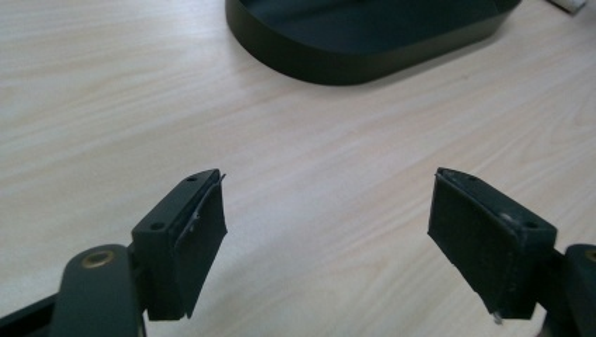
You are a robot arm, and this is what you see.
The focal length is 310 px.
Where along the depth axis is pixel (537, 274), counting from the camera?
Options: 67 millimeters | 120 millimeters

67 millimeters

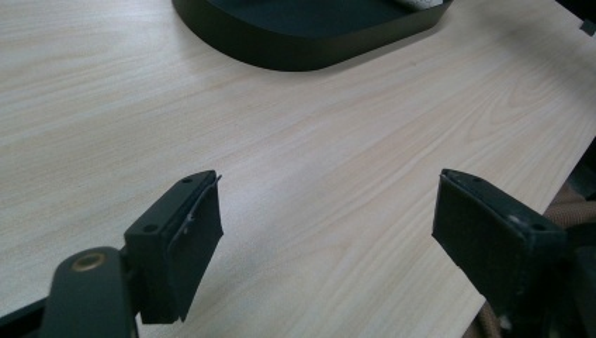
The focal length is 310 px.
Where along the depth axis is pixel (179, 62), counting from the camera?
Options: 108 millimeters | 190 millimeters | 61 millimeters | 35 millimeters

190 millimeters

